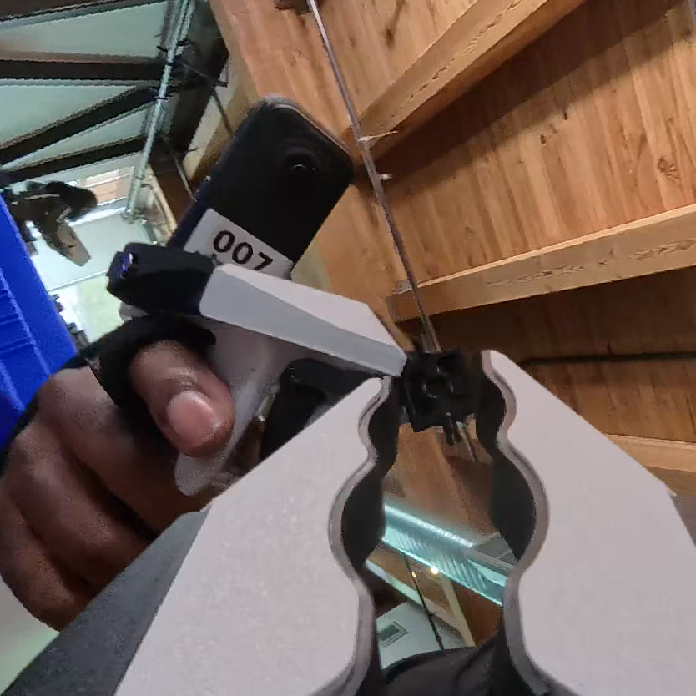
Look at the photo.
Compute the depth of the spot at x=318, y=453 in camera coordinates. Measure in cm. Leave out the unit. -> 10.6
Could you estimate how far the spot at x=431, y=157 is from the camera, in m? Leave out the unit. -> 4.815
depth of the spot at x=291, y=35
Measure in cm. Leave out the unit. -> 550.1
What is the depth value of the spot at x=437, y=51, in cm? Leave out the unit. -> 386.4
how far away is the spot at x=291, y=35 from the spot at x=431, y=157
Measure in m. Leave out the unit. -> 1.537
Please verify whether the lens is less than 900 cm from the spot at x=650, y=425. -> yes
